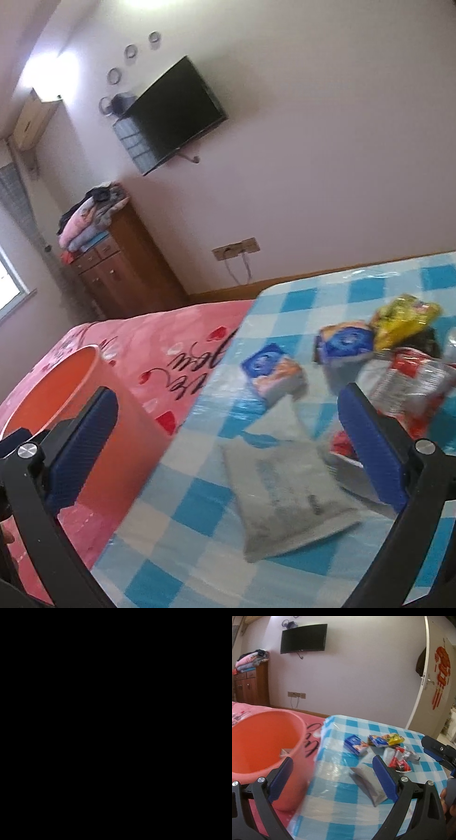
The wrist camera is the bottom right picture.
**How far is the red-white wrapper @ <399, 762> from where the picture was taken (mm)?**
approximately 294 millimetres

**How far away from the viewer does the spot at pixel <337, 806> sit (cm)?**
approximately 19.3 centimetres

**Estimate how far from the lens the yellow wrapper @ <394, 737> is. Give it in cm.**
approximately 37.6 centimetres

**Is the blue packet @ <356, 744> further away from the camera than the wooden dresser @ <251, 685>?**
no

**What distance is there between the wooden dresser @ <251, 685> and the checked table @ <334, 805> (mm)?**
approximately 2038 millimetres

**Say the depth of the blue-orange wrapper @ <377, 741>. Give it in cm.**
approximately 37.1 centimetres

